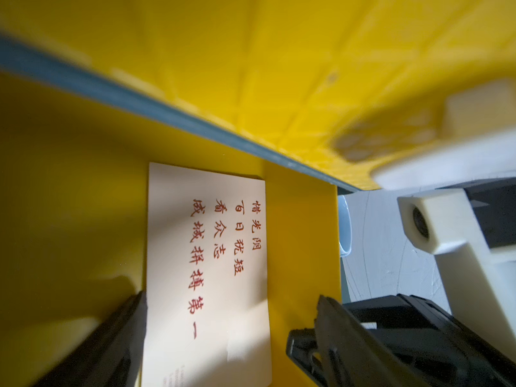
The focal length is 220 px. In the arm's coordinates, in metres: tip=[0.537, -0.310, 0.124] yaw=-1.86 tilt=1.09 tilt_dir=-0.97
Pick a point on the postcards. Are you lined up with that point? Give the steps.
Postcards: at (208, 248)
Spot straight below the gripper: (191, 303)
Error right in the image ~ 0.008 m
Error up in the image ~ 0.025 m
Image right, in the arm's axes = (cos(yaw), sin(yaw)) = (cos(-1.86), sin(-1.86)) = (-0.285, -0.958)
Image up, in the arm's axes = (-sin(yaw), cos(yaw)) = (0.958, -0.285)
Move = error right * image right + error up * image up = 0.008 * (-0.285, -0.958) + 0.025 * (0.958, -0.285) = (0.022, -0.015) m
New position = tip + move = (0.537, -0.310) + (0.022, -0.015) = (0.559, -0.325) m
Length of the move = sqrt(0.022**2 + (-0.015)**2) = 0.027 m
Lined up (within 0.02 m)? 0.027 >= 0.02, so no
